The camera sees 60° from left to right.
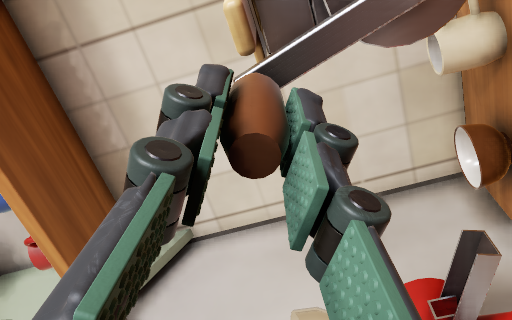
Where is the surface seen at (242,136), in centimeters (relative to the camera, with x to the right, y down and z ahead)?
(-0.4, -0.8, 14.6)

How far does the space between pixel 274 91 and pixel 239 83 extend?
0.052 ft

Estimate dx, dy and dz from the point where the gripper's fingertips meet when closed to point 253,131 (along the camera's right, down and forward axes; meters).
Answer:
(0.000, 0.004, -0.024)

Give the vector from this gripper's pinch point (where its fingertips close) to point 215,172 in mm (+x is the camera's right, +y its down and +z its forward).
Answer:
(-77, 37, 689)

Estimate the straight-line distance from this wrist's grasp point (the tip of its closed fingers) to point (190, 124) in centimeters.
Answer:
4.3

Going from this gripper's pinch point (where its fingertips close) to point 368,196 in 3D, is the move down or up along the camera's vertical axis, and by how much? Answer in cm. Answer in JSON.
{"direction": "down", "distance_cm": 2.3}

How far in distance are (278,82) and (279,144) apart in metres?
0.065

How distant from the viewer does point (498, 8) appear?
1.858 feet

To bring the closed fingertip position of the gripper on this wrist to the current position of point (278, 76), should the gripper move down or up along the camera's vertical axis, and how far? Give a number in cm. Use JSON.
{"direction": "up", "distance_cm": 2.5}

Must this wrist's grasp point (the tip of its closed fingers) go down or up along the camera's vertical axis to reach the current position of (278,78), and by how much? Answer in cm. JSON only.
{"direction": "up", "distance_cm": 2.4}

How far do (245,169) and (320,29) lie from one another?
80 millimetres

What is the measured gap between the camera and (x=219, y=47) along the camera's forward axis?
0.739m

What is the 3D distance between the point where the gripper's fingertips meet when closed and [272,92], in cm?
1.5

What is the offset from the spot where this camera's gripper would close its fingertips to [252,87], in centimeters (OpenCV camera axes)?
(-0.1, -1.5, 0.3)

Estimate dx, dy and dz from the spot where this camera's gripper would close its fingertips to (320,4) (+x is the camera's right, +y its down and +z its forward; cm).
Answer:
(3.5, -7.1, 7.3)

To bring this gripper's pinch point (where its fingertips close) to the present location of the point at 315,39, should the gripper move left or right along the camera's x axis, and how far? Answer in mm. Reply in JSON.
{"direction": "right", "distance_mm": 27}

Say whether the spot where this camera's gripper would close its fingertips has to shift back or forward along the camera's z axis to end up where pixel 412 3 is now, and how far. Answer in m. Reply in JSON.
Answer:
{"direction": "forward", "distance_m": 0.019}

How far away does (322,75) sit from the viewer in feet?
2.501

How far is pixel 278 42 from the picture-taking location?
0.253 meters

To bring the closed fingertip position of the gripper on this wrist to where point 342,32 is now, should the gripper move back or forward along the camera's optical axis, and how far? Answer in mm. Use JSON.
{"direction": "forward", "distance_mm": 25}
